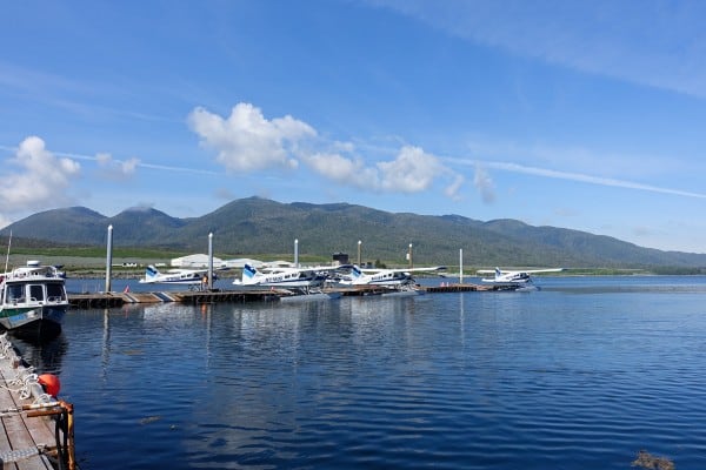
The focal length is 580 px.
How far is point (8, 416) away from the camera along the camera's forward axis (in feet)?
42.4

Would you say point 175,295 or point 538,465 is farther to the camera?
point 175,295

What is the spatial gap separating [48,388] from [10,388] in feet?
6.38

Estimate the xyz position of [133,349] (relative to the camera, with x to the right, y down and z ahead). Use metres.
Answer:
(-11.43, 5.98, 30.44)

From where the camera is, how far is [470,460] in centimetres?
1334

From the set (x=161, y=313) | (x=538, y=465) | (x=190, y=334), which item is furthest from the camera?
(x=161, y=313)

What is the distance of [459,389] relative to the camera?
2045 cm

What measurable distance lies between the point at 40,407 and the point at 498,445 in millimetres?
10339

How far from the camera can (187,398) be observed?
19.1 m

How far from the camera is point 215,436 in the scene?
15.0 m

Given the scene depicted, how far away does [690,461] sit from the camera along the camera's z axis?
526 inches

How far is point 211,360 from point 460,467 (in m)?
16.7

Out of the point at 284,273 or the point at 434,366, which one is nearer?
the point at 434,366

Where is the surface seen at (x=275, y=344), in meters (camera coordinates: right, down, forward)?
(-4.24, 6.05, 32.12)

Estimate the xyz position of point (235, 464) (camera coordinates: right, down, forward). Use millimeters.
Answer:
(-2577, 5063, 12859)

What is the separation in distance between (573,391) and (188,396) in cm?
1311

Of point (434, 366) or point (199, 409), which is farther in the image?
point (434, 366)

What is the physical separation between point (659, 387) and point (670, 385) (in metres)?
0.59

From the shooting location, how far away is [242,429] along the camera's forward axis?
1562 centimetres

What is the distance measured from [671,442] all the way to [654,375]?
9.56 meters

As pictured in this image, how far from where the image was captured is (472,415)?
17000mm

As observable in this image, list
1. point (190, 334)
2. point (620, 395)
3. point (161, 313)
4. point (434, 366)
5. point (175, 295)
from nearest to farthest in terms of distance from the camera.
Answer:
point (620, 395), point (434, 366), point (190, 334), point (161, 313), point (175, 295)

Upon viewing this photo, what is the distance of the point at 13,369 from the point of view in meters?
19.2
